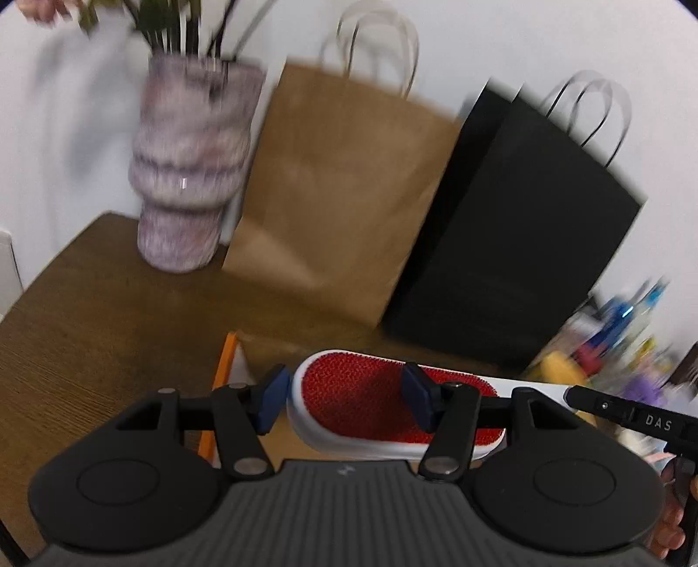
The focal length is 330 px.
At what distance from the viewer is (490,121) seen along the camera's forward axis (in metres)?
0.274

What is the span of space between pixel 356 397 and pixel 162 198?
0.270 m

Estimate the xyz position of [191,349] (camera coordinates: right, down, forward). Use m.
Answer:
(-0.150, 0.056, 0.284)

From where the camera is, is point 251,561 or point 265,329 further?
point 265,329

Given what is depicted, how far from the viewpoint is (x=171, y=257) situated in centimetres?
33.6

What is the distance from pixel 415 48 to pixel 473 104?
9.9cm

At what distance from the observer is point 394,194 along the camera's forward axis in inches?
13.38

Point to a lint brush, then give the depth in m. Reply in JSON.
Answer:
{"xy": [362, 393], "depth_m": 0.143}

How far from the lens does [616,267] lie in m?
0.490

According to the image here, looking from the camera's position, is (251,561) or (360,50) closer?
(251,561)

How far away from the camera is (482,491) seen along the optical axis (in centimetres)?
4.9

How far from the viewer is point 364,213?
35.1 centimetres

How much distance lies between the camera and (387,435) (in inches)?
5.07

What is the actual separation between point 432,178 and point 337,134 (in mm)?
112

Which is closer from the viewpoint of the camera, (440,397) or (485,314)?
(440,397)

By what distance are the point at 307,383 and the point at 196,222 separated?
26.6 centimetres

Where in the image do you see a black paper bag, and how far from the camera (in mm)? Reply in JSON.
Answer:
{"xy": [524, 244], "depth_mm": 336}

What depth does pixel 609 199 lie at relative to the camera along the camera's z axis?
291mm

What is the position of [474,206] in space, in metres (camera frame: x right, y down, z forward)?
(0.131, -0.088, 0.311)

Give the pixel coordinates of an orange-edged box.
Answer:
(223, 380)

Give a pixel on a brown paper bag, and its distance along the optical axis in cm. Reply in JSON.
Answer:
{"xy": [345, 196], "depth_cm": 34.3}

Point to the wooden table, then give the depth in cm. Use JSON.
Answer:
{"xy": [87, 314], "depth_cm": 25.2}
